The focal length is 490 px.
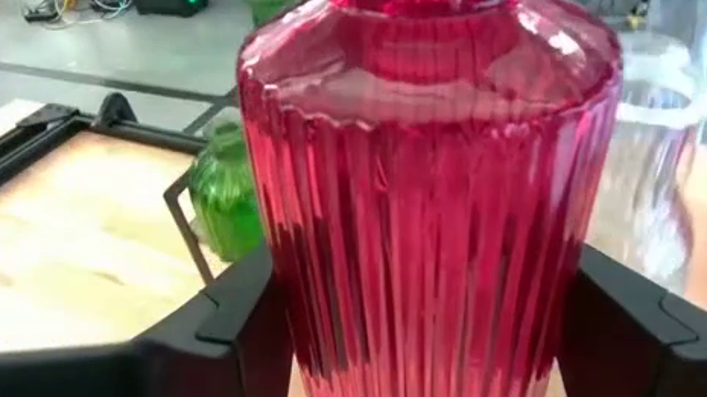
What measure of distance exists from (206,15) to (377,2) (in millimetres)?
3559

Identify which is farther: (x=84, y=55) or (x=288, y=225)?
(x=84, y=55)

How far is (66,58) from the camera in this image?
116.74 inches

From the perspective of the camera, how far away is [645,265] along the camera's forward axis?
0.614 feet

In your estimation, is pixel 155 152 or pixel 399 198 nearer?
pixel 399 198

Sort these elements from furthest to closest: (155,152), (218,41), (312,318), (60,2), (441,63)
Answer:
(60,2), (218,41), (155,152), (312,318), (441,63)

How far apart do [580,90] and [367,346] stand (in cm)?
4.9

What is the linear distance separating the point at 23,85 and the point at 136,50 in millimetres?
609

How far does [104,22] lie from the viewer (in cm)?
337.1

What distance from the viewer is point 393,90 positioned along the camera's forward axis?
0.200ft

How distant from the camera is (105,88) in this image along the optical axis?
263.9cm

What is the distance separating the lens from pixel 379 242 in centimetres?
6.7

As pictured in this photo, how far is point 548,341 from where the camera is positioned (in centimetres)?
8.5

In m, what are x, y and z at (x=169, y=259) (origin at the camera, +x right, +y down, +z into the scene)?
(-0.189, 0.062, 0.523)

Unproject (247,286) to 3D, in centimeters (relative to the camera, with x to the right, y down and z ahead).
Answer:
(-1.6, 1.4, 7.9)

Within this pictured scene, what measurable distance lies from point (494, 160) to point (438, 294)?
2.2 cm

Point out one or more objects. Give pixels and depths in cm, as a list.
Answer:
- ribbed red vase (426,186): 6.2 cm

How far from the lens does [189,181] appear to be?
0.989 feet
